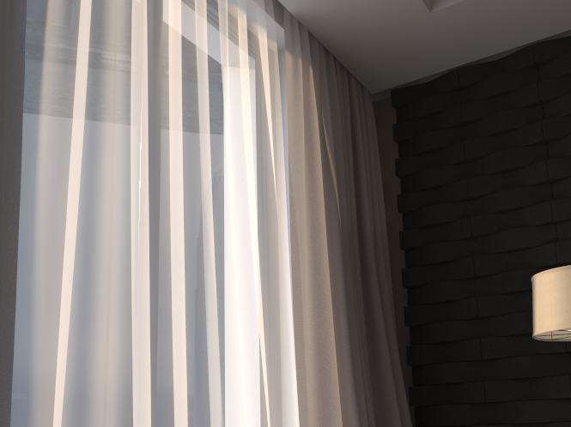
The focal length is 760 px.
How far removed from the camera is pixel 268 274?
295 centimetres

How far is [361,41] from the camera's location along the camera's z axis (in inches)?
144

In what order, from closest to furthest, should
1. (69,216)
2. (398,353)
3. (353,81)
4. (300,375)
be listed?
(69,216) < (300,375) < (398,353) < (353,81)

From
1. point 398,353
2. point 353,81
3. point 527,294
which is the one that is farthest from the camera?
point 353,81

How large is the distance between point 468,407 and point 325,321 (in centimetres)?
90

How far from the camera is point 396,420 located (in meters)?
3.38

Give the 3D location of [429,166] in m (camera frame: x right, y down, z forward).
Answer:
(0.75, -0.24, 3.92)

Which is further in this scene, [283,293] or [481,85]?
[481,85]

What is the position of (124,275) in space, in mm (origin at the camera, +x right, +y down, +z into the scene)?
(-456, 178, 2162)

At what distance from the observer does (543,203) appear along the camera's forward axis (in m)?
3.47

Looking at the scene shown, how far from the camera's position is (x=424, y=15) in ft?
11.2

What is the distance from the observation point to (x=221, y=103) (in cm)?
279

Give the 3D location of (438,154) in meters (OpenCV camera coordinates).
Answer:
(0.79, -0.30, 3.90)

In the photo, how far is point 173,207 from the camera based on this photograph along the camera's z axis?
7.75 feet

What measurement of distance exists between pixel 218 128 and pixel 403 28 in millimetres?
1239

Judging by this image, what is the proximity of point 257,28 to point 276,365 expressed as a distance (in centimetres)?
137

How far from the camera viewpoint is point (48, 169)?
198 cm

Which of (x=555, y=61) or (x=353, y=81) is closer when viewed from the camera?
(x=555, y=61)

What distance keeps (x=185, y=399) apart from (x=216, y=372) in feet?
0.65

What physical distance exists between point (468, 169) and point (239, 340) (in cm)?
173

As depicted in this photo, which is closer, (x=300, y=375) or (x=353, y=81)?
(x=300, y=375)

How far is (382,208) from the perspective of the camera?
4.00 metres

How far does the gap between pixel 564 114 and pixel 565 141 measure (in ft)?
0.42
